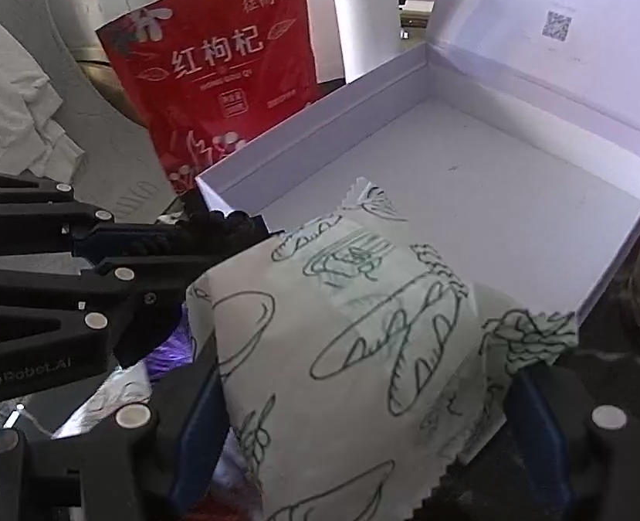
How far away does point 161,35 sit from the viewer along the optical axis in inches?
11.24

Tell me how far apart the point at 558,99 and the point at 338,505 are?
31.1 centimetres

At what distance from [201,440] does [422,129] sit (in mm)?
336

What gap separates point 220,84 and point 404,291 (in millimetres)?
274

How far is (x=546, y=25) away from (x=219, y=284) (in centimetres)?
30.0

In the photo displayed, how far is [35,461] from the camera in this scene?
0.070 metres

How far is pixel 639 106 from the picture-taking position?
9.74 inches

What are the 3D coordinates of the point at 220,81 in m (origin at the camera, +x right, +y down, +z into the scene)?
(-0.073, -0.125, 0.316)

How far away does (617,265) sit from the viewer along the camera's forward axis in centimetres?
22.2

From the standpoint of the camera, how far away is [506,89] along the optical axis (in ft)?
1.059

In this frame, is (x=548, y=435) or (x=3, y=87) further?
(x=3, y=87)

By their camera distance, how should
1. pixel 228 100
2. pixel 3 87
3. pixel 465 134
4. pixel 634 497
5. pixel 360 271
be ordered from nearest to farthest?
pixel 634 497, pixel 360 271, pixel 228 100, pixel 465 134, pixel 3 87

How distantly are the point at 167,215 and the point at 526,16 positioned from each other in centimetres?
31.8

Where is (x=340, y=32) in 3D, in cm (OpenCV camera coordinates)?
(1.5, -18.5, 35.7)

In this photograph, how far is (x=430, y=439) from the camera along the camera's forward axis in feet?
0.291

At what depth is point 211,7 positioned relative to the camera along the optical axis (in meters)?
0.283

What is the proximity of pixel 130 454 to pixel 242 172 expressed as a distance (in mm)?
263

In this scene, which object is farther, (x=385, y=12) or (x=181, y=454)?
(x=385, y=12)

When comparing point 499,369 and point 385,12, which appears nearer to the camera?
point 499,369

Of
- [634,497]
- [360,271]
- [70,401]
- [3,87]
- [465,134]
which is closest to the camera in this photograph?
[634,497]

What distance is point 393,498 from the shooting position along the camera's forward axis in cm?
8.8

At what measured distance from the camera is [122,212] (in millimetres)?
812

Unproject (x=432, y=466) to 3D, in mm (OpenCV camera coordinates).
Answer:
(23, 44, 93)
